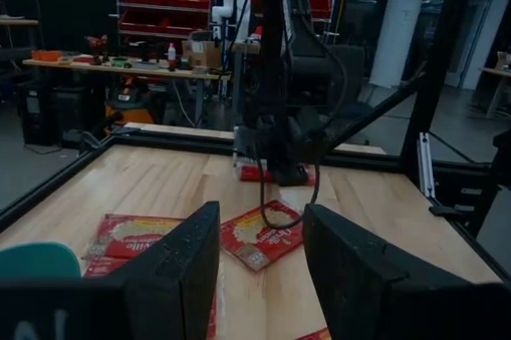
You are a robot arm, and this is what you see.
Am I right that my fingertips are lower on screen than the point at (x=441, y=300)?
No.

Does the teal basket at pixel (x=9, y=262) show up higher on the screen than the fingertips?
No.

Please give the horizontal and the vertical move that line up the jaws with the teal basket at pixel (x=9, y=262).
20.0 cm left, 11.4 cm down.

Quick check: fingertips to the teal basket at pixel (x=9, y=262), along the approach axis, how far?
Around 12.6 cm.

